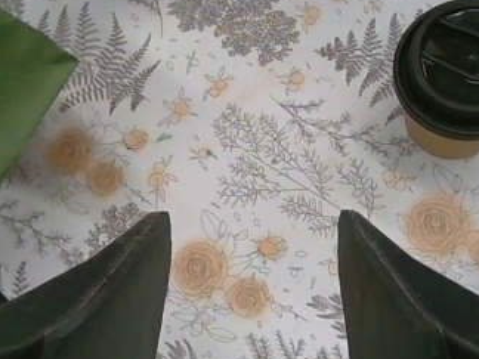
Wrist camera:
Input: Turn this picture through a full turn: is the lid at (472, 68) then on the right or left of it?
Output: Right
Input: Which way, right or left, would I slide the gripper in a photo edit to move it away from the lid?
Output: Left
